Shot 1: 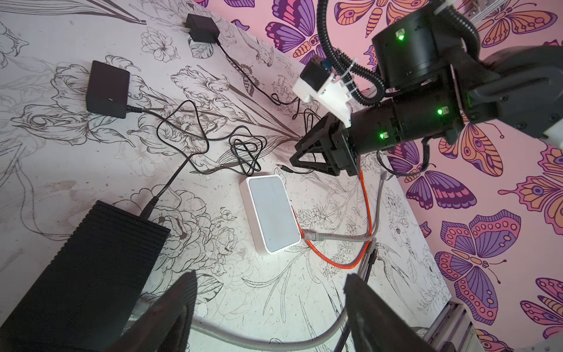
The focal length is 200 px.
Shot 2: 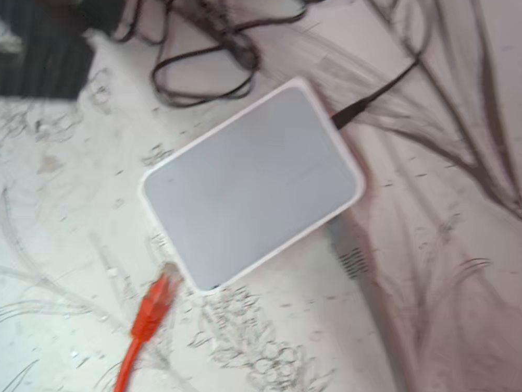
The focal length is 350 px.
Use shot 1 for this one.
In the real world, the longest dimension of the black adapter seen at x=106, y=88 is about 5 cm.
